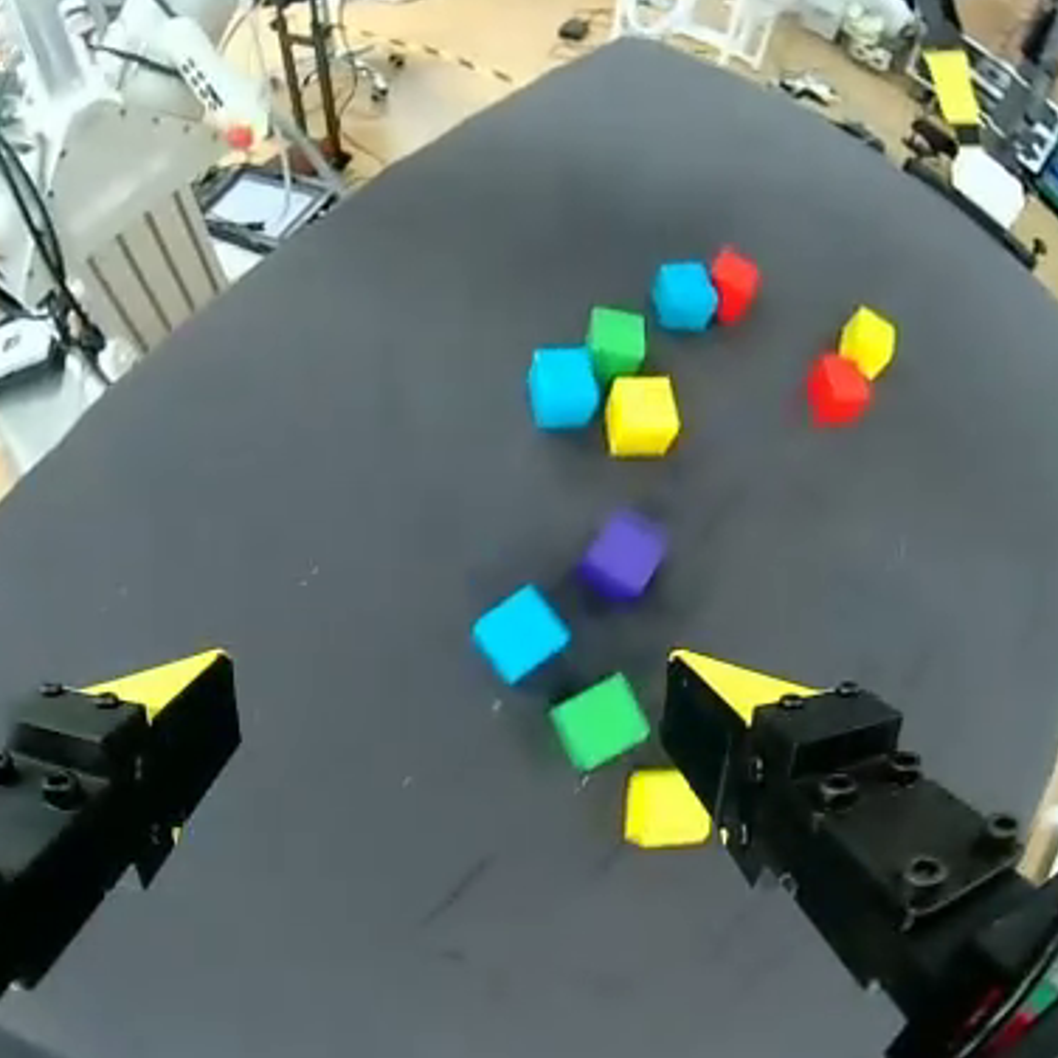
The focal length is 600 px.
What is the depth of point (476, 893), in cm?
21.4
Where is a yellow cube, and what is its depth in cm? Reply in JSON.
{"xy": [642, 409], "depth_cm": 29.8}
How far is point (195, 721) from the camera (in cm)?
8.8
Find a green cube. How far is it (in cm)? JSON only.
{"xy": [600, 724], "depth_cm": 22.7}
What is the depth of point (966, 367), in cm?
36.1
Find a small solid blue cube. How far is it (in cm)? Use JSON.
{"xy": [561, 381], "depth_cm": 30.4}
